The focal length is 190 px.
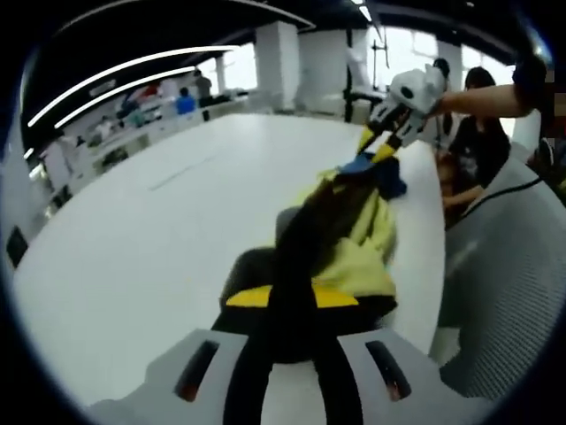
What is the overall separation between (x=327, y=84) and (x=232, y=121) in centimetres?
416.1

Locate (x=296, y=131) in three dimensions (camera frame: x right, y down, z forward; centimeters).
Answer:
(2.2, -26.6, 62.1)

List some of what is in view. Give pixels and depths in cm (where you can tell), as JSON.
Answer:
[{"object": "white table", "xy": [133, 239], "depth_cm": 23.5}, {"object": "person", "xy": [472, 133]}, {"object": "white mesh chair", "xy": [505, 266]}]

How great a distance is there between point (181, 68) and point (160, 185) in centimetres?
687.0

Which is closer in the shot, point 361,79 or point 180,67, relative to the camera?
point 361,79

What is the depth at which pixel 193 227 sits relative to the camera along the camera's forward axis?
25.5cm

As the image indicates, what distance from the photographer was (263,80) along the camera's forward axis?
3.673m

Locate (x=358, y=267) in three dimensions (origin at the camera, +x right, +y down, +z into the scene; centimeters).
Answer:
(5.6, 4.9, 14.2)

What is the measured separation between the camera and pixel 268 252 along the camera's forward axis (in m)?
0.154

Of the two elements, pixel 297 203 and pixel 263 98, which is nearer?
pixel 297 203

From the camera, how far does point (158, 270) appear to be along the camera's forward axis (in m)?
0.192

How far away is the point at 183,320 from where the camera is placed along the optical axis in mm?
144

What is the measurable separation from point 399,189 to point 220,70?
6472 mm

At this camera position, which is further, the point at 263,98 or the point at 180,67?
the point at 180,67

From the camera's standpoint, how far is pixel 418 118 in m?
0.226

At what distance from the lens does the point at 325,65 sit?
3.633m

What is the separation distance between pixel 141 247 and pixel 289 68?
4.560 m

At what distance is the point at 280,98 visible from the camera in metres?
3.653
